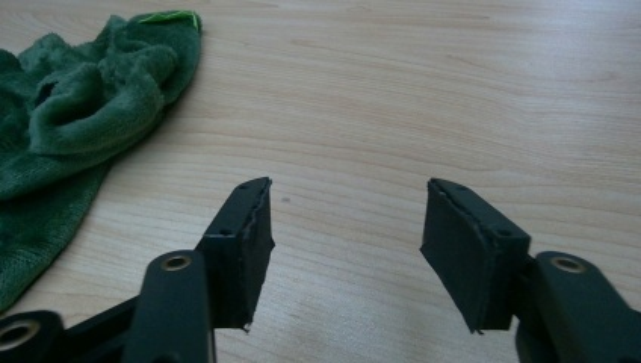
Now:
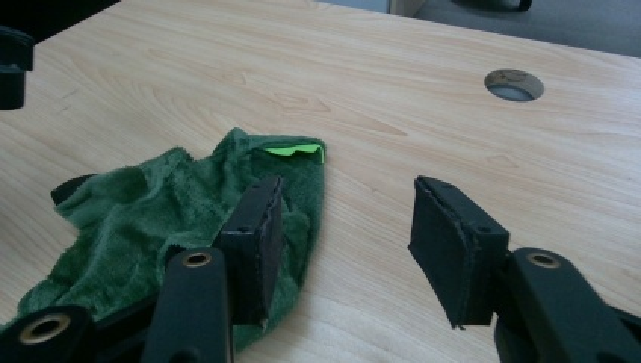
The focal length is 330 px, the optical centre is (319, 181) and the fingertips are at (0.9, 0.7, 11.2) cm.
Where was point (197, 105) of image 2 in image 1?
[80, 18]
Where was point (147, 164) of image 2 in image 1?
[23, 54]
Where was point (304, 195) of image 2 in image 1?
[175, 45]
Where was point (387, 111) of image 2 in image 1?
out of view
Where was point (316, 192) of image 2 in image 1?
[188, 42]
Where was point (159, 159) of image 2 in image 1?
[34, 46]
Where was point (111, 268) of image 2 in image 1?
out of view
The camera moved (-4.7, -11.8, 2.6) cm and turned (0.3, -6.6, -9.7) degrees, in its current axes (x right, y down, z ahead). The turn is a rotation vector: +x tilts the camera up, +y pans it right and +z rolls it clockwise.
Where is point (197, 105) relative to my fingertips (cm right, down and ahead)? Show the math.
Same point in image 1: (80, 18)
Lens distortion: small
Corrected for the turn = (80, 18) rotated by (-0.3, 6.6, 9.7) degrees = (162, -1)
Shift in y = -1 - 105 = -106 px
Pixels from centre = -1 - 181 = -182 px
Depth = (focal length * move down - pixels from centre * move ahead) / shift = (330 * (-11.8) - (-182) * 2.6) / (-106) = (-3894 - (-473.2)) / (-106) = -3420.8 / (-106) = 32.3 cm
Right of the camera ~ -12.1 cm
Down from the camera ~ -7.5 cm
From the fingertips = (right, down, depth) - fingertips = (-12.1, -7.5, 32.3) - (0.9, 0.7, 11.2) = (-13.0, -8.2, 21.1) cm
Would closing now pinch that exact spot? no
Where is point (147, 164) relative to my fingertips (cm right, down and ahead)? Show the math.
Same point in image 1: (23, 54)
Lens distortion: small
Corrected for the turn = (23, 54) rotated by (-0.3, 6.6, 9.7) degrees = (108, 26)
Shift in y = 26 - 164 = -138 px
Pixels from centre = 26 - 181 = -155 px
Depth = (focal length * move down - pixels from centre * move ahead) / shift = (330 * (-11.8) - (-155) * 2.6) / (-138) = (-3894 - (-403)) / (-138) = -3491 / (-138) = 25.3 cm
Right of the camera = (x - centre x) * depth / focal length = (147 - 319) * 25.3 / 330 = -13.2 cm
Down from the camera = (y - centre y) * depth / focal length = (164 - 181) * 25.3 / 330 = -1.3 cm
From the fingertips = (right, down, depth) - fingertips = (-13.2, -1.3, 25.3) - (0.9, 0.7, 11.2) = (-14.1, -2.0, 14.1) cm
Would closing now pinch that exact spot? no
